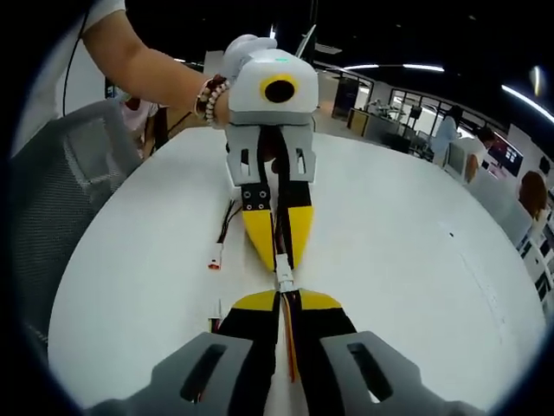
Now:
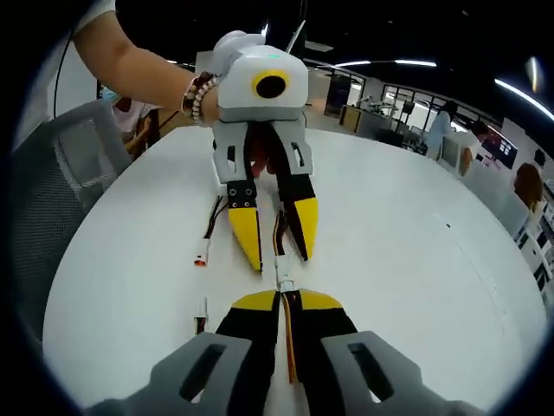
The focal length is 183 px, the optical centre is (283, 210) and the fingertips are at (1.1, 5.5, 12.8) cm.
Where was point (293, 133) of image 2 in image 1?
[301, 139]
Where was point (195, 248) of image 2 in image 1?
[207, 251]
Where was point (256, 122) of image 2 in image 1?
[267, 126]
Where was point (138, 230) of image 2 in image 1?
[149, 230]
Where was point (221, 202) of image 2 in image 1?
[233, 207]
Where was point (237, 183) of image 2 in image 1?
[251, 186]
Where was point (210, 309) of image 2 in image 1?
[223, 310]
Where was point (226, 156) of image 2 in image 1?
[239, 159]
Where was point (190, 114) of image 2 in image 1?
[204, 117]
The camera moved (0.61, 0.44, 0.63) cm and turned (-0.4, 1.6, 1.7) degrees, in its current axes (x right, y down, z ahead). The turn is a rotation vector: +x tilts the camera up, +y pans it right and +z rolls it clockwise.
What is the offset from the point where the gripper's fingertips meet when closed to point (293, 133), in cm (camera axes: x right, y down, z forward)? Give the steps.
In image 1: (301, 139)
Lens distortion: small
Without the rotation = (301, 139) rotated by (0.4, -1.6, -1.7) degrees = (294, 137)
Shift in y = 137 - 133 = 4 px, too small to triangulate
Estimated depth: about 16.0 cm
Right of the camera: about 0.9 cm
Down from the camera: about -7.2 cm
From the fingertips = (right, down, depth) - fingertips = (0.9, -7.2, 16.0) - (1.1, 5.5, 12.8) = (-0.2, -12.7, 3.2) cm
Would closing now pinch that exact spot? no
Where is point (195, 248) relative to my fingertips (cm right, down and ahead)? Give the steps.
In image 1: (207, 251)
Lens distortion: small
Without the rotation = (207, 251) rotated by (0.4, -1.6, -1.7) degrees = (202, 252)
Shift in x = 202 - 195 = 7 px, too small to triangulate
Estimated depth: about 14.9 cm
Right of the camera: about -8.0 cm
Down from the camera: about 3.4 cm
From the fingertips = (right, down, depth) - fingertips = (-8.0, 3.4, 14.9) - (1.1, 5.5, 12.8) = (-9.1, -2.1, 2.1) cm
Would closing now pinch that exact spot? no
